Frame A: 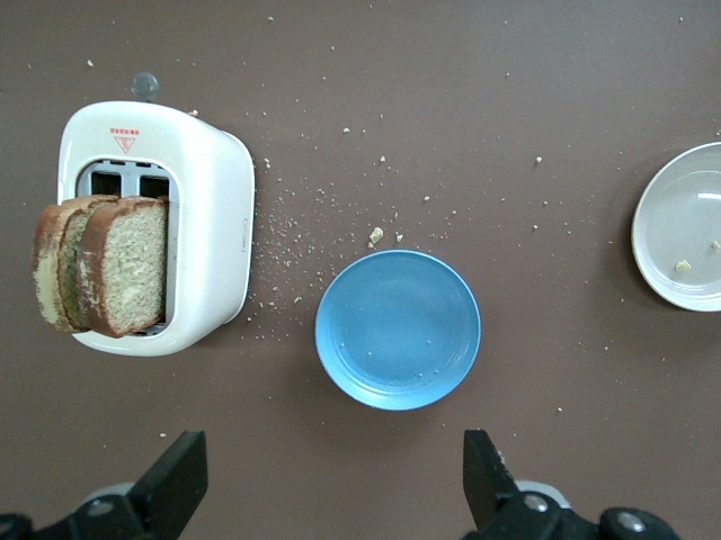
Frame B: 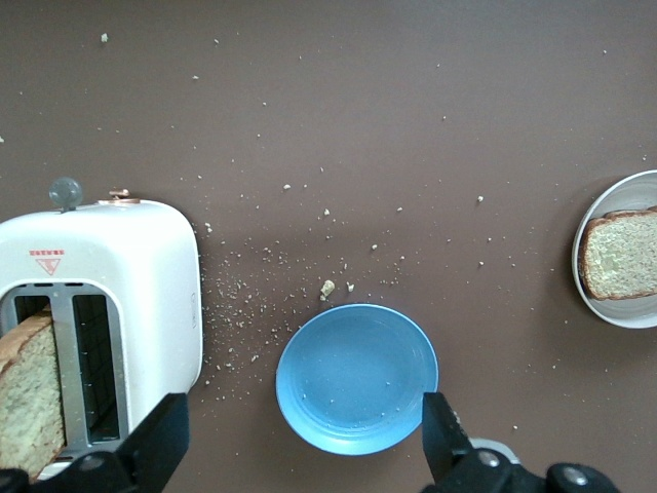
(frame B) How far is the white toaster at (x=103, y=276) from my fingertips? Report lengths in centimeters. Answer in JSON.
{"estimate_cm": 21.2}

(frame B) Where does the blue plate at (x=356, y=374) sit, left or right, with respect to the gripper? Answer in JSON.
{"estimate": "right"}

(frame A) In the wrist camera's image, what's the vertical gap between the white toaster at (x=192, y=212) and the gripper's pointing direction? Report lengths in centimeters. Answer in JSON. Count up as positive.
{"up_cm": 9.6}

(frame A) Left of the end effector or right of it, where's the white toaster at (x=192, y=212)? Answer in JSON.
{"estimate": "left"}

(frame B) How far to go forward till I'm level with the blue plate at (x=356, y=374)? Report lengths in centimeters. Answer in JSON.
{"estimate_cm": 32.4}

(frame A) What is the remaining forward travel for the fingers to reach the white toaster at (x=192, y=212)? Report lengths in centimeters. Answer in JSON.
{"estimate_cm": 21.5}

